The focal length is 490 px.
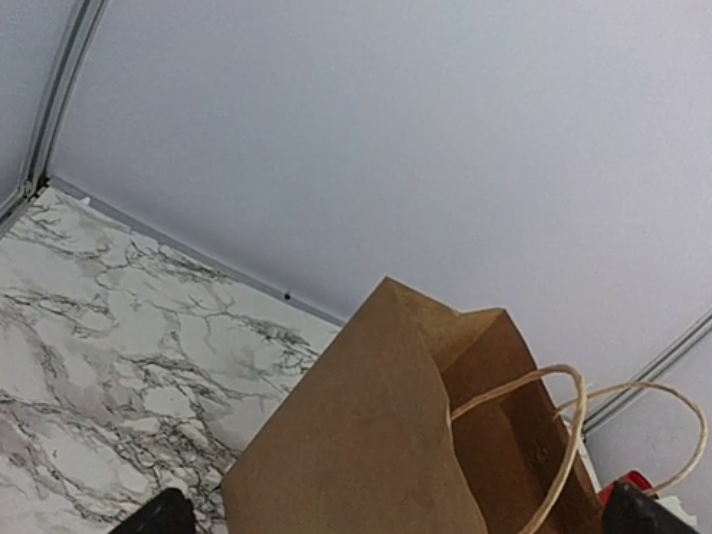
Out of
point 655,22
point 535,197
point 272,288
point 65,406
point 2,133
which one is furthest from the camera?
point 272,288

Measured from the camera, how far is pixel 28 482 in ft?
1.085

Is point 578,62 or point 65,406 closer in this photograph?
point 65,406

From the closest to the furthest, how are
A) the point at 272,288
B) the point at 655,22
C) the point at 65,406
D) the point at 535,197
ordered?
1. the point at 65,406
2. the point at 655,22
3. the point at 535,197
4. the point at 272,288

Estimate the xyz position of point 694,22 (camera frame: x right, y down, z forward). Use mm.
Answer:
(466, -346, 504)

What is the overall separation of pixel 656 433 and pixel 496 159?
70.5 cm

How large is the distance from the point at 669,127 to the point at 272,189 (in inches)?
23.42

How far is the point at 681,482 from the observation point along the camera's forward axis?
74.7 cm

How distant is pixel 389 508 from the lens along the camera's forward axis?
25.3cm

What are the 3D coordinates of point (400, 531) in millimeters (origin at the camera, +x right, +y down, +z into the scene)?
(23, 146, 241)

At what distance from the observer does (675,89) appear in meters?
0.568

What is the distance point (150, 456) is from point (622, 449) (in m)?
0.952

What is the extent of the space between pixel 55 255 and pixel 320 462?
1.399ft

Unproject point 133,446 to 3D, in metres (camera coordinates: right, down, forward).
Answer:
(-0.221, 0.175, 0.423)

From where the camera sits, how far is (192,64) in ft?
1.807

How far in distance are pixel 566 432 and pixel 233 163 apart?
0.523 metres

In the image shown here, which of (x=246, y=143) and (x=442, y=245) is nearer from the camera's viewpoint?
(x=246, y=143)

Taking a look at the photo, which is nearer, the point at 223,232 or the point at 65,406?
the point at 65,406

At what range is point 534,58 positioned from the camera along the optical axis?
0.554 metres

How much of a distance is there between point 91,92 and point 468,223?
1.857 feet

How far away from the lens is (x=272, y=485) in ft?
1.182

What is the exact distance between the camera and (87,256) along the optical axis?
55.2cm

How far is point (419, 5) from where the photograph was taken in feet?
1.696
